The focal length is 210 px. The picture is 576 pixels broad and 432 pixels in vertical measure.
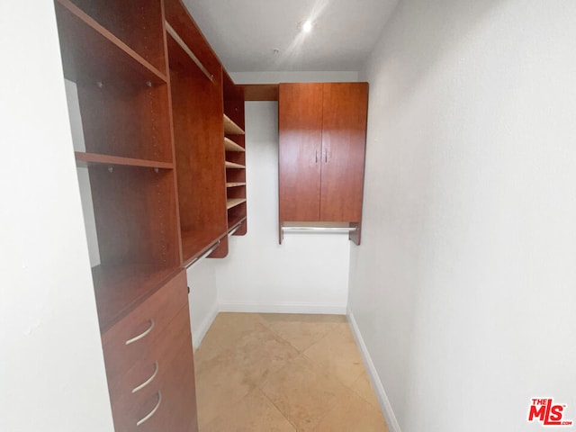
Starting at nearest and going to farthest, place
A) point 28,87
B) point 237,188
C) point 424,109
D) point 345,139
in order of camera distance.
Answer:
point 28,87
point 424,109
point 345,139
point 237,188

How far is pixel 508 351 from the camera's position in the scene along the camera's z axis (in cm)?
62

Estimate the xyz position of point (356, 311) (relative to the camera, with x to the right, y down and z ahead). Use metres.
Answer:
(0.69, 0.96, 2.10)

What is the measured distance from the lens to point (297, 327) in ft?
7.39

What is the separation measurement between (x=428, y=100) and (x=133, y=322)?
1475 mm

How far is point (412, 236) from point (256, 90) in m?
1.76

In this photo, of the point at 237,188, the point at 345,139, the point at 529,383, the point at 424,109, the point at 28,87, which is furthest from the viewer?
the point at 237,188

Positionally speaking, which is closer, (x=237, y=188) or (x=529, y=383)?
(x=529, y=383)

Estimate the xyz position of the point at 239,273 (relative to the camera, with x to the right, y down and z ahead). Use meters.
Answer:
(-0.57, 0.68, 2.49)

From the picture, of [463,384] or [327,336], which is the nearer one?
[463,384]

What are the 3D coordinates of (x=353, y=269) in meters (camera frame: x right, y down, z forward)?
(0.70, 0.57, 2.24)

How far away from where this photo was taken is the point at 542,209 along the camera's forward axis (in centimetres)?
53

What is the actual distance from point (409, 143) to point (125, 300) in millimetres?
1440

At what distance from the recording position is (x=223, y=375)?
1.69 m

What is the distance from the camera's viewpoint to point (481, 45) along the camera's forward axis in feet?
2.28

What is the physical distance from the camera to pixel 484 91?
0.69 meters

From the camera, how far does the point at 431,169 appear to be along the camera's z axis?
37.3 inches

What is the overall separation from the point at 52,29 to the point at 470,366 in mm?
1422

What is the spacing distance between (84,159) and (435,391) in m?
1.53

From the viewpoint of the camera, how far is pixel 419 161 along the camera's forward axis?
1.04 metres

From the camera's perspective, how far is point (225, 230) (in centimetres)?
155

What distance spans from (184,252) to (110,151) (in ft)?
1.79

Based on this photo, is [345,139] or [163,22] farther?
[345,139]
